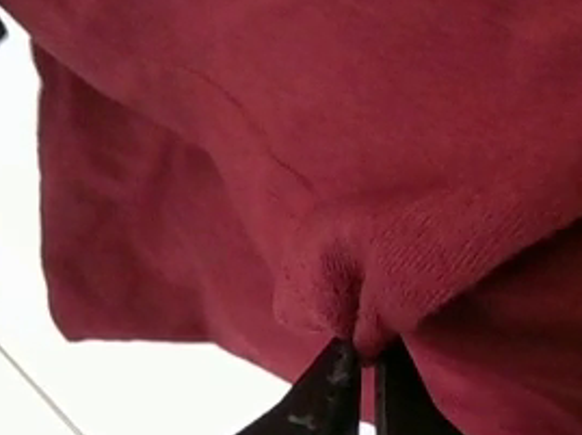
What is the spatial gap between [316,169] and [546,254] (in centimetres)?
4.7

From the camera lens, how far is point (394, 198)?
12.4 centimetres

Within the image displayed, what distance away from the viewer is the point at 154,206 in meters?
0.231

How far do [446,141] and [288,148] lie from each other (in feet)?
0.128

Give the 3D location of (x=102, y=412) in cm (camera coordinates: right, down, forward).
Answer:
(-9.3, 9.8, 43.9)

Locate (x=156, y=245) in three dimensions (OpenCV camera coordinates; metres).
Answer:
(-0.036, 0.008, 0.240)

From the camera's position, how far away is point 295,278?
0.148 metres

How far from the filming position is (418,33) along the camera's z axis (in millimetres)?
115

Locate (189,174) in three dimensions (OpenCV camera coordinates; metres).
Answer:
(-0.024, -0.010, 0.213)

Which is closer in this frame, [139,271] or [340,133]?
[340,133]

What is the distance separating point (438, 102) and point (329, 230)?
29mm

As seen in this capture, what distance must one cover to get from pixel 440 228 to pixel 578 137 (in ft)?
0.080

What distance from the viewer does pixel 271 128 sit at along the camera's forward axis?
0.150 meters

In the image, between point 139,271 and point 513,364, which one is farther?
point 139,271

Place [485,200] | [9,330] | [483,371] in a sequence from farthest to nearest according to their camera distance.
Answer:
1. [9,330]
2. [483,371]
3. [485,200]

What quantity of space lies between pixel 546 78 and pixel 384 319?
45mm

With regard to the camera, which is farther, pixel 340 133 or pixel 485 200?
pixel 340 133

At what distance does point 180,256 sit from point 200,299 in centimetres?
1.5

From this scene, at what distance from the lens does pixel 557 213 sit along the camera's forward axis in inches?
3.90

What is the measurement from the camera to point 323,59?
5.21 inches

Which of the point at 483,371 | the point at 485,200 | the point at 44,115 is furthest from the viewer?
the point at 44,115

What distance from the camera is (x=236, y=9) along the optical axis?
14.6 cm

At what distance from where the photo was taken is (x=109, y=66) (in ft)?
0.626
